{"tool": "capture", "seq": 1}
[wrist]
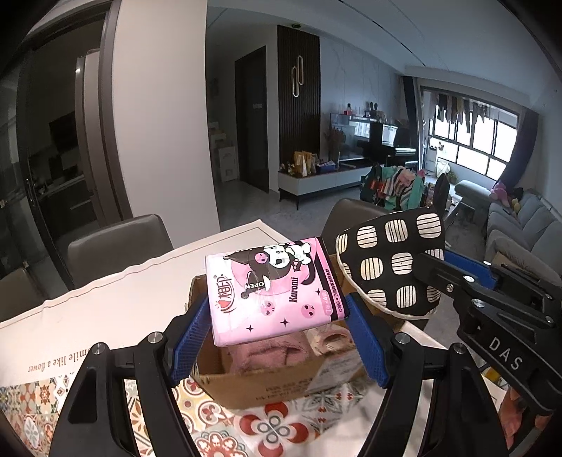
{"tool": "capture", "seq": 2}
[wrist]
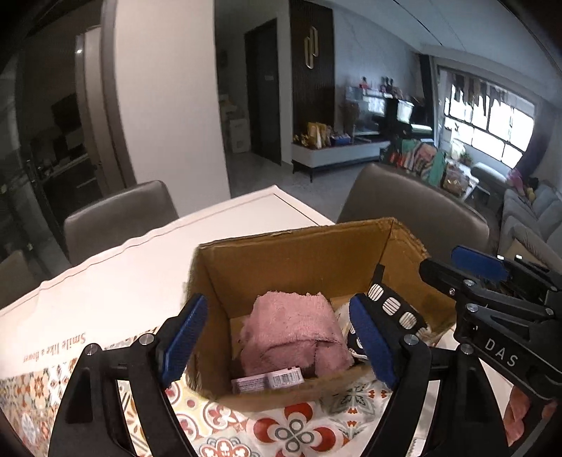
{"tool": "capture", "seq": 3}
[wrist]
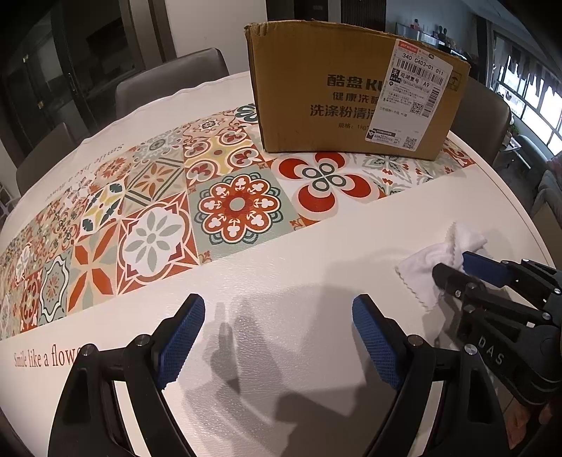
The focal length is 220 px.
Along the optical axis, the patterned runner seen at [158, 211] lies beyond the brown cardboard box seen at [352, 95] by 0.035 metres.
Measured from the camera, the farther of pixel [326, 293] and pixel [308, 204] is pixel [308, 204].
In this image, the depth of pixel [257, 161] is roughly 0.230 metres.
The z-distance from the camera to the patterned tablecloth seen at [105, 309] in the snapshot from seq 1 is 0.375 metres.
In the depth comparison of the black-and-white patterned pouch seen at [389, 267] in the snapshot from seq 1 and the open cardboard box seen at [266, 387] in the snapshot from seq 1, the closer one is the black-and-white patterned pouch.
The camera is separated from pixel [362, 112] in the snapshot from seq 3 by 0.179 metres.
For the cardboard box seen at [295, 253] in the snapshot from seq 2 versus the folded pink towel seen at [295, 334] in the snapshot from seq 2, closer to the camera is the folded pink towel.
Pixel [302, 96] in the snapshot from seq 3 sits 0.170 metres from the camera.
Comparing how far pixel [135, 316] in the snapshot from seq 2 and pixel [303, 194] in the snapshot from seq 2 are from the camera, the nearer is pixel [135, 316] in the snapshot from seq 2.
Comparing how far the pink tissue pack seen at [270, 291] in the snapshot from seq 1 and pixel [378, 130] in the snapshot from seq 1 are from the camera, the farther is pixel [378, 130] in the snapshot from seq 1.
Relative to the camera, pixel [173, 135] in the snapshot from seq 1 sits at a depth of 1.082 metres.
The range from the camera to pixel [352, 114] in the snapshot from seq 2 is 2.299 metres.
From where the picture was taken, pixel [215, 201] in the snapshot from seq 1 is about 1.459 metres away.
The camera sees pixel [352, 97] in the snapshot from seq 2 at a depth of 2.321 metres.
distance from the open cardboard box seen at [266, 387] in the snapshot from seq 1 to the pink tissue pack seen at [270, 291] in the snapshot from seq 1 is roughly 0.154 metres
